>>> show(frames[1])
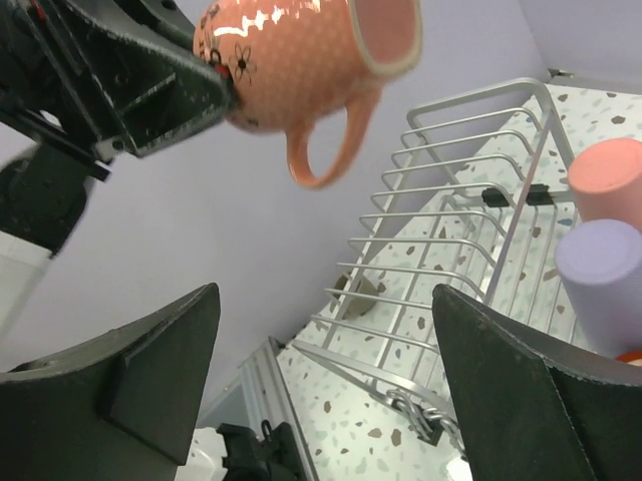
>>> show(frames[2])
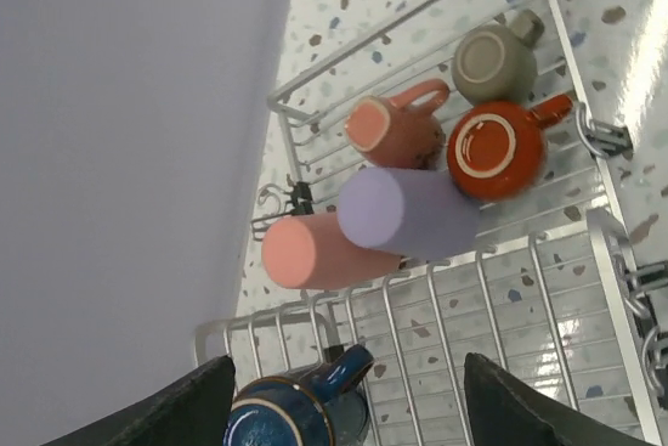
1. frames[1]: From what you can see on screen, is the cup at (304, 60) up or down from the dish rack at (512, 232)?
up
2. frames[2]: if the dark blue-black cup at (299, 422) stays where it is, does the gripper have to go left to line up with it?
yes
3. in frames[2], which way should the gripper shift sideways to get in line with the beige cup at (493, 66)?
right
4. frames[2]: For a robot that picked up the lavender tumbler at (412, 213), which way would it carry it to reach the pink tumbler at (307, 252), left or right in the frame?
left
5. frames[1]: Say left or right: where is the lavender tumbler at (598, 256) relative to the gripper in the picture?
right
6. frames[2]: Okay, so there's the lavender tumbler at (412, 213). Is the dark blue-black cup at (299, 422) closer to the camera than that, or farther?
closer
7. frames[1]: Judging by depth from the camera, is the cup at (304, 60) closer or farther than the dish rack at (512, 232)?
closer
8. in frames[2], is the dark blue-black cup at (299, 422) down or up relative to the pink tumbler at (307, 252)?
down
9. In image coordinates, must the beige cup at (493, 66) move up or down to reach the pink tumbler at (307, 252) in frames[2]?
down
